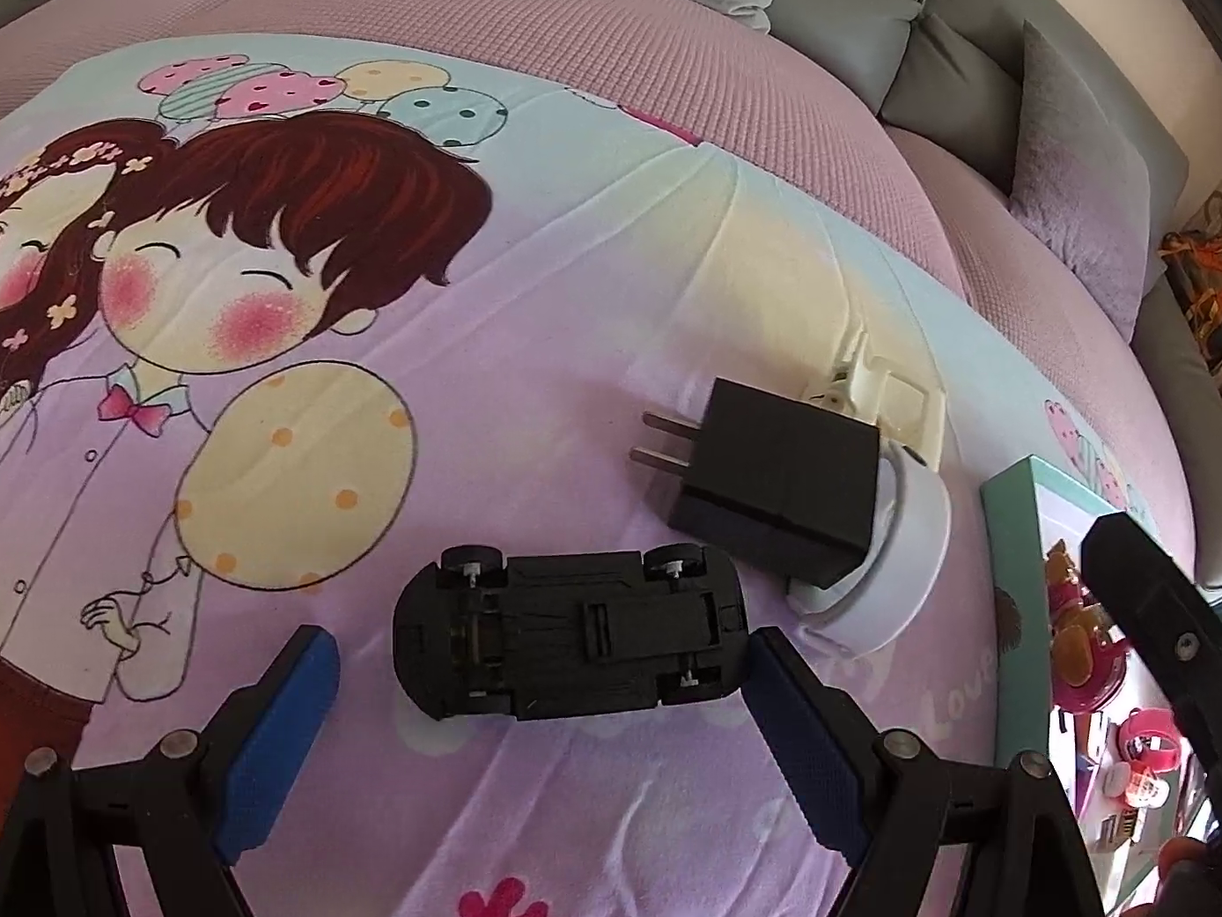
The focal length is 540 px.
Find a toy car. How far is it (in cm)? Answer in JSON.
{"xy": [570, 633], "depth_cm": 10.4}
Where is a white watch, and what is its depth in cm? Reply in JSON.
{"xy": [891, 576], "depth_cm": 10.9}
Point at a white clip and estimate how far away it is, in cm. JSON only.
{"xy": [882, 400], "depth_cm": 15.3}
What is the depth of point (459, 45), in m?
0.266
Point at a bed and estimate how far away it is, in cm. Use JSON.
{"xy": [539, 805], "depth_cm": 10.7}
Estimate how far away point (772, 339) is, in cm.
18.0
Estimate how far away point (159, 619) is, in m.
0.103
